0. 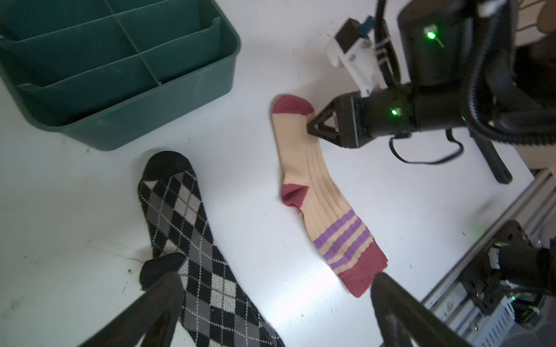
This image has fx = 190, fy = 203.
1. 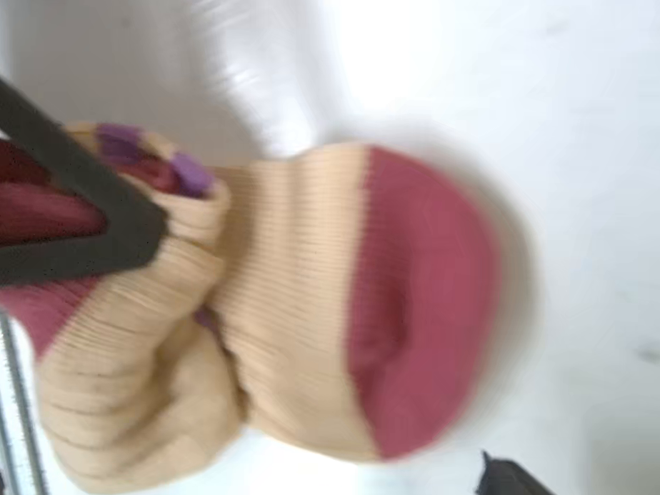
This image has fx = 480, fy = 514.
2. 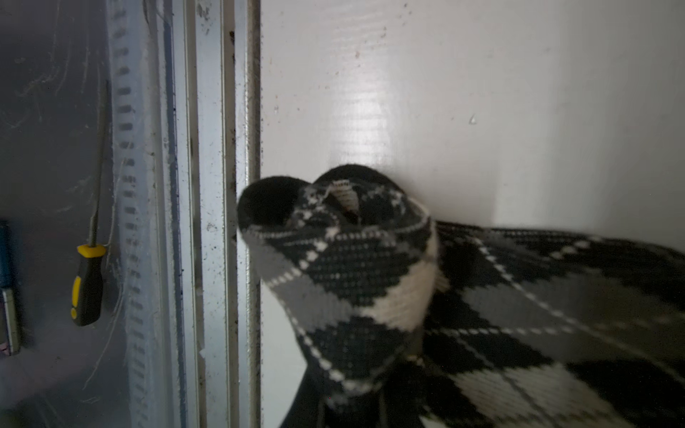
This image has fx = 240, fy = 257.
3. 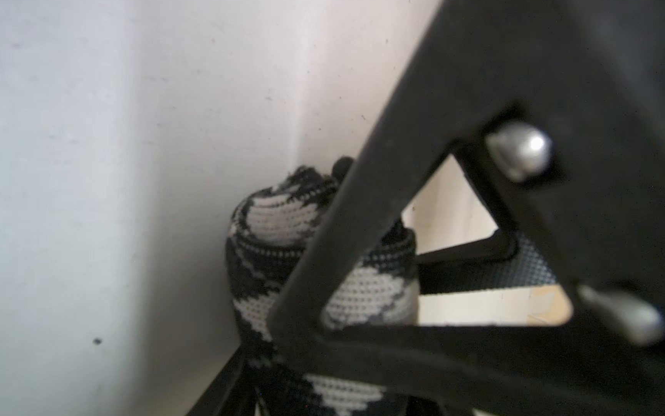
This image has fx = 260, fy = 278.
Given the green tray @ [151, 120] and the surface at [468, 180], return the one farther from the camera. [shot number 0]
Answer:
The surface at [468, 180].
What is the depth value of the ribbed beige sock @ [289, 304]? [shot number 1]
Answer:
14.0 cm.
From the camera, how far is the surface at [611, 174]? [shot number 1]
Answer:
12.2 cm.
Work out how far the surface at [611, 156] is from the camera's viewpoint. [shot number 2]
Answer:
7.3 cm.
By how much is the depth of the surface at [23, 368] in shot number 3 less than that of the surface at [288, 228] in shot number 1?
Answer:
7.6 cm.
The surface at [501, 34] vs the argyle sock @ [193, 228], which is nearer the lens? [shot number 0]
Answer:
The surface at [501, 34].
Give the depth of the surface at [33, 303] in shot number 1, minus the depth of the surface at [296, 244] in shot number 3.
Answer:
5.1 cm.
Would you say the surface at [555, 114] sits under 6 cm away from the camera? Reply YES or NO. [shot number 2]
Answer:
NO.
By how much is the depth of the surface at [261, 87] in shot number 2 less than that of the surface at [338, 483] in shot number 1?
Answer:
3.1 cm.
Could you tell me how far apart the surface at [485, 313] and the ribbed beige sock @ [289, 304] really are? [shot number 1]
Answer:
5.0 cm.
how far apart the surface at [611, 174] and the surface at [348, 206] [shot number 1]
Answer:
5.9 cm.
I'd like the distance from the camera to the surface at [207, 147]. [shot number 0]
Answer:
29.8 cm.
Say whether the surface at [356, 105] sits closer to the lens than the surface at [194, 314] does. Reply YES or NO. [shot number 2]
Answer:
YES.
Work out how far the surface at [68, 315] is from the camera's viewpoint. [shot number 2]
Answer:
22.7 cm.
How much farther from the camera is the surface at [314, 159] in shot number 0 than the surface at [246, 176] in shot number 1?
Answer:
19.1 cm.
